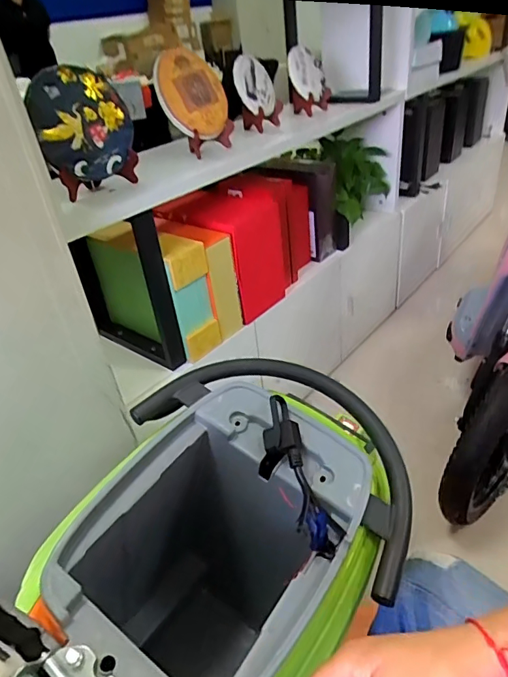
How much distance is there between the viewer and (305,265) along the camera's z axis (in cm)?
133.7

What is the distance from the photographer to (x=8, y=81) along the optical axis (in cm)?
59.1

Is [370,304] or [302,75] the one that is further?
[370,304]

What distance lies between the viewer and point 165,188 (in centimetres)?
94.9

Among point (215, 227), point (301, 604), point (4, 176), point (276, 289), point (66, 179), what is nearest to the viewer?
point (301, 604)

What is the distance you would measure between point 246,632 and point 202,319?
0.575m

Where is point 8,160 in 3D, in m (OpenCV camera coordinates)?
(-0.316, -0.229, 0.607)

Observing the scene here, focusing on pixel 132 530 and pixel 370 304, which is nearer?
pixel 132 530

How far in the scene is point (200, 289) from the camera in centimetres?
96.3

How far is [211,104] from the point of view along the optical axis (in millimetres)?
1035

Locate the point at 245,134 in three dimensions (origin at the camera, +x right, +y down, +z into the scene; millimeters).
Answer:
(-21, -529, 1223)

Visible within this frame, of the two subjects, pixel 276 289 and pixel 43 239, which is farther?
pixel 276 289

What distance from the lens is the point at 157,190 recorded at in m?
0.935

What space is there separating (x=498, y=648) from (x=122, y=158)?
867 mm

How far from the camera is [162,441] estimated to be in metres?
0.500

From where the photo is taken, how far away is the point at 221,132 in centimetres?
106.6

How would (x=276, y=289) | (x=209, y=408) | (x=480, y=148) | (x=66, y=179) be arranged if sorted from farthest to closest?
(x=480, y=148), (x=276, y=289), (x=66, y=179), (x=209, y=408)

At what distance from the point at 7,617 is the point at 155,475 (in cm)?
16.3

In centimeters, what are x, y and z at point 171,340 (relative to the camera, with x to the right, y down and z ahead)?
(-17.7, 0.5, 101.0)

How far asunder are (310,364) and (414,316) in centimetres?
40.0

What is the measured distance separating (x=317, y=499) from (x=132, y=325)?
81.3 centimetres

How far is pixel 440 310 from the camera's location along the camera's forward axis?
5.172 feet

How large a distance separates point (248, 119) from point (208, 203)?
271 millimetres
